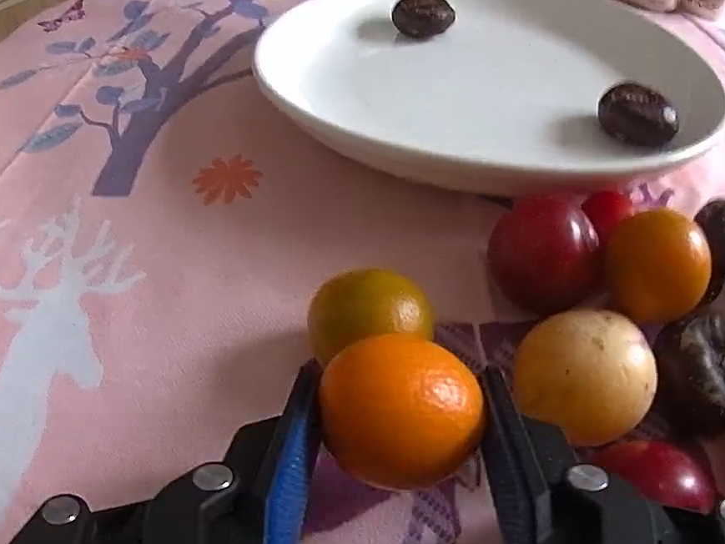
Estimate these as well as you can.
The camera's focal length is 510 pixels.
Hauling the orange near (403, 407) over to the pale round fruit near (583, 370), which side of the orange near (403, 407) is the trailing side, right or left?
a. left
b. right
a. left

If the pale round fruit near (583, 370) is towed to the left on screen, is it being pulled toward the orange near (403, 407)?
a. no
b. yes
b. yes

